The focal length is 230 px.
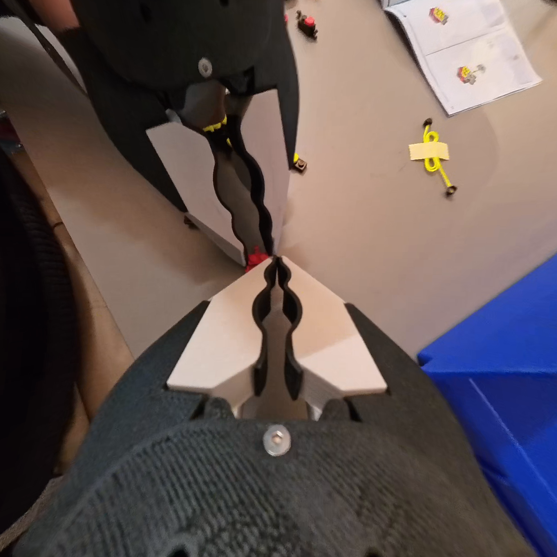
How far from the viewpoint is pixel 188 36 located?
9.0 centimetres

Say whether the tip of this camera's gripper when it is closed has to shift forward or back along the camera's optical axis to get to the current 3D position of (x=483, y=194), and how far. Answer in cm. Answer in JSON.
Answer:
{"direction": "forward", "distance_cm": 5.0}

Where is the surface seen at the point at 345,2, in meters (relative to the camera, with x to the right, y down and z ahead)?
(0.067, -0.278, 0.235)

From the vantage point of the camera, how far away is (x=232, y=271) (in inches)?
7.30

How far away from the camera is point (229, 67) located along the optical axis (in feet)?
0.331

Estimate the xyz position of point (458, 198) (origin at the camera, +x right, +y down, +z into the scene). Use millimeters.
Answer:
(155, -69, 201)

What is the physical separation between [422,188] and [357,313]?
0.172 meters

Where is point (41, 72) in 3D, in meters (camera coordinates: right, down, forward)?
(-0.214, -0.186, 0.211)

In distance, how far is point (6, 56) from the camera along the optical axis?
0.213 metres

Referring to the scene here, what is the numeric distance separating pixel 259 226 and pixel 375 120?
151 millimetres

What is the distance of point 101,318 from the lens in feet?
0.699

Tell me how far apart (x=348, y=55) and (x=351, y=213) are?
16.1cm

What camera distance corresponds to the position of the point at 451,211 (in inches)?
7.83

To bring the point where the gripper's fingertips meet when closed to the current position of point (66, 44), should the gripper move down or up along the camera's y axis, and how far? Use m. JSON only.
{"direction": "up", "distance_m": 0.067}

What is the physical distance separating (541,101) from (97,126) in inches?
15.99

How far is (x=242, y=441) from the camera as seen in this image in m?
0.049

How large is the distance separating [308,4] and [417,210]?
0.774ft

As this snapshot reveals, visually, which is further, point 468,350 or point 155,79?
point 468,350

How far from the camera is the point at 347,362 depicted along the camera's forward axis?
7.1 cm

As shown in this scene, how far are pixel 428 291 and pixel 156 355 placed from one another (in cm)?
19.5

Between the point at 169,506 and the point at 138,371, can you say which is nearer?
the point at 169,506

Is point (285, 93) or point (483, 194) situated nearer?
point (285, 93)

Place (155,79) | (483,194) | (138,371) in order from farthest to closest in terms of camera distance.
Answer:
(483,194) → (155,79) → (138,371)

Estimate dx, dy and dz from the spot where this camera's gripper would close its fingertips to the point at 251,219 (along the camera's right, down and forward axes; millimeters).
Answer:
(-23, -35, 41)

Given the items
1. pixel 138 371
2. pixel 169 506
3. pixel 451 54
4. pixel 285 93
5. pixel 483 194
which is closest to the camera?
pixel 169 506

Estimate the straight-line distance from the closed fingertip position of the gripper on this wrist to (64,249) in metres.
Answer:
0.198

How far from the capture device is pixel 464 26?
0.225 metres
